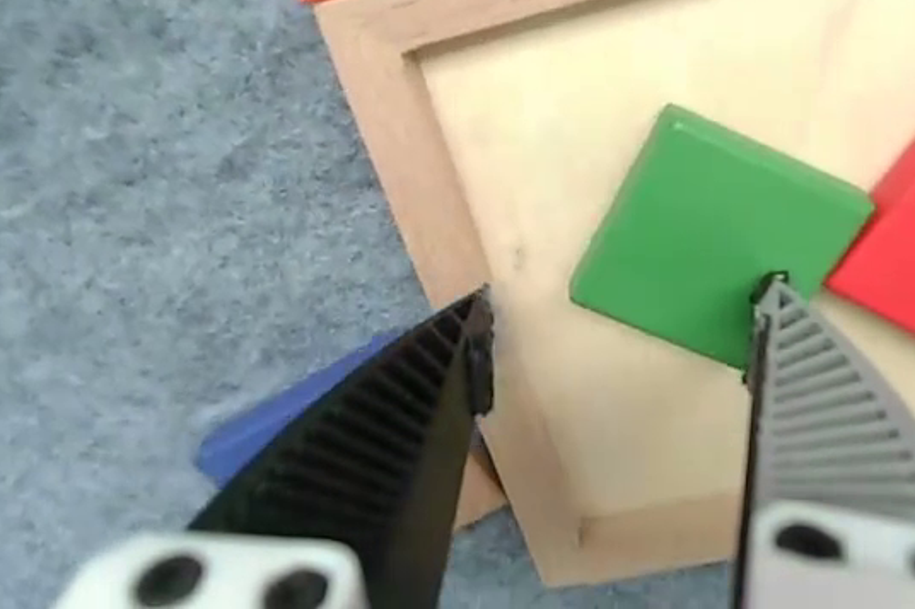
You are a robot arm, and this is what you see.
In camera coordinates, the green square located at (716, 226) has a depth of 11.6 centimetres.
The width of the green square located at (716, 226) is 3.5 centimetres.
